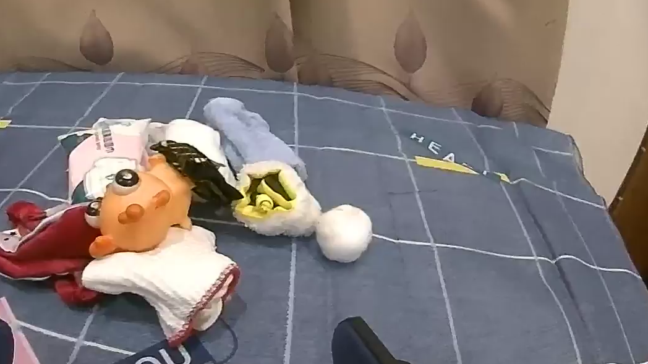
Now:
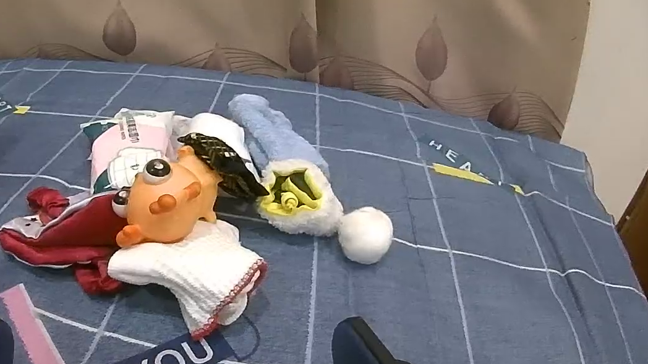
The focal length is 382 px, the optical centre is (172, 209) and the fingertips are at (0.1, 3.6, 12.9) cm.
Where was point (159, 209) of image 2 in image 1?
[127, 219]
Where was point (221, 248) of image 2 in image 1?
[193, 254]
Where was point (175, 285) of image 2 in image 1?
[148, 293]
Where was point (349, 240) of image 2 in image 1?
[327, 239]
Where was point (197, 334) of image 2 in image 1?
[174, 340]
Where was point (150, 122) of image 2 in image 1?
[125, 131]
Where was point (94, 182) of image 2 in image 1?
[71, 194]
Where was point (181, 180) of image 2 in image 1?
[150, 189]
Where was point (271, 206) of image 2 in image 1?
[246, 209]
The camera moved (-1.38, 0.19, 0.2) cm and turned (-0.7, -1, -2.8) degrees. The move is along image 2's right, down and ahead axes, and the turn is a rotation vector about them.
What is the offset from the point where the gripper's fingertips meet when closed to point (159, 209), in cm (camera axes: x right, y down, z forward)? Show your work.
In image 1: (127, 219)
Lens distortion: small
With the camera's turn undone = (127, 219) rotated by (0.7, 1, 2.8) degrees = (133, 212)
Shift in x = 133 - 159 = -26 px
Pixels from centre = 133 - 172 = -39 px
Depth = (focal length * move right - pixels from centre * move ahead) / shift = (382 * (-1.38) - (-39) * 0.2) / (-26) = (-527.16 - (-7.8)) / (-26) = -519.36 / (-26) = 20.0 cm
Right of the camera = (x - centre x) * depth / focal length = (159 - 172) * 20.0 / 382 = -0.7 cm
Down from the camera = (y - centre y) * depth / focal length = (209 - 209) * 20.0 / 382 = 0.0 cm
From the fingertips = (right, down, depth) - fingertips = (-0.7, 0.0, 20.0) - (0.1, 3.6, 12.9) = (-0.8, -3.6, 7.1) cm
Would the fingertips close on that exact spot? no
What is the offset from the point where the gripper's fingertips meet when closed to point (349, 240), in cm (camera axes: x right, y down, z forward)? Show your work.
In image 1: (327, 239)
Lens distortion: too large to triangulate
Estimated depth ~ 24.7 cm
Right of the camera ~ 12.4 cm
Down from the camera ~ 2.1 cm
From the fingertips = (right, down, depth) - fingertips = (12.4, 2.1, 24.7) - (0.1, 3.6, 12.9) = (12.3, -1.5, 11.8) cm
Would the fingertips close on that exact spot? no
